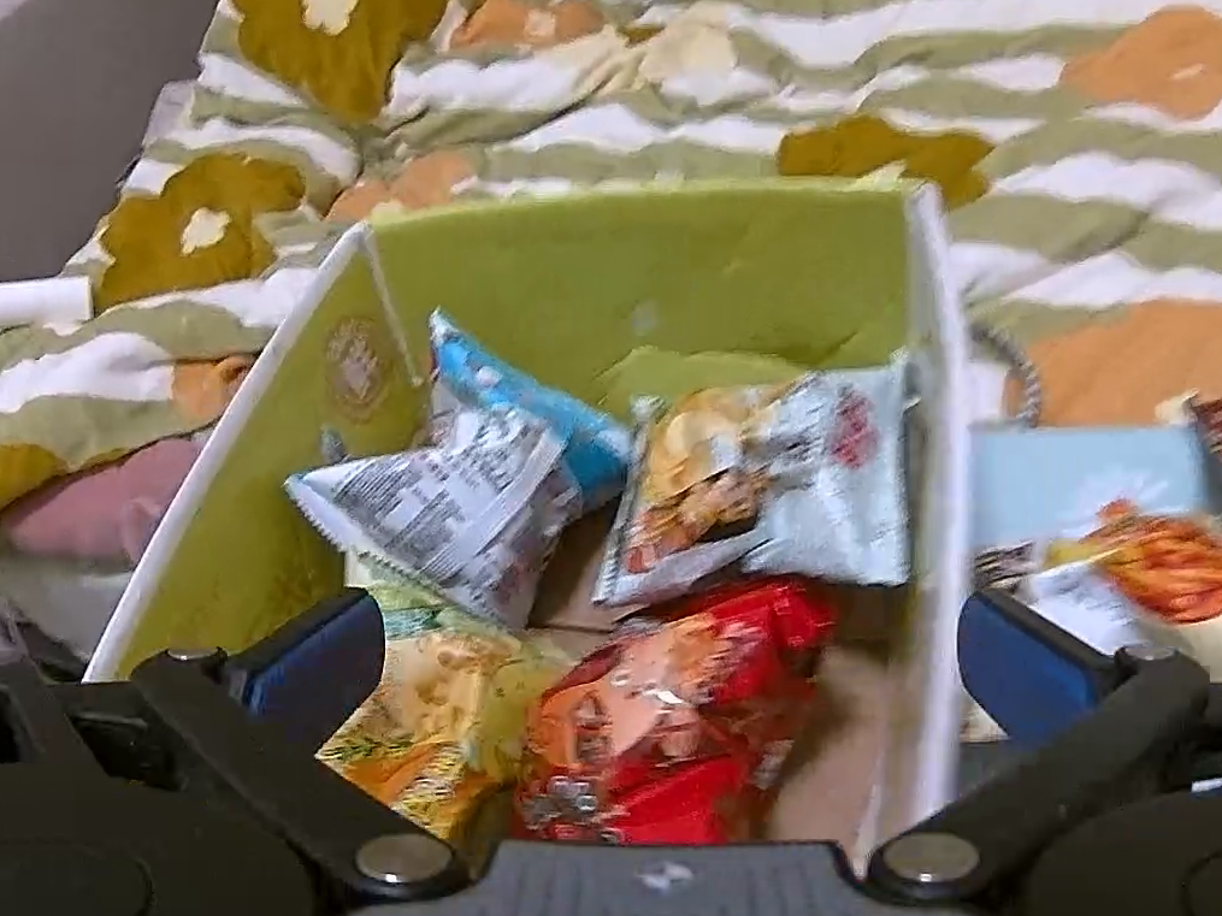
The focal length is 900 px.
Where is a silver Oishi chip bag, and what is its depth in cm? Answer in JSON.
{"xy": [748, 478], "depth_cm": 31.1}
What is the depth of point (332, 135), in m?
1.079
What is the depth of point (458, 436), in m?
0.349
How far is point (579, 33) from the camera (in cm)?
113.6
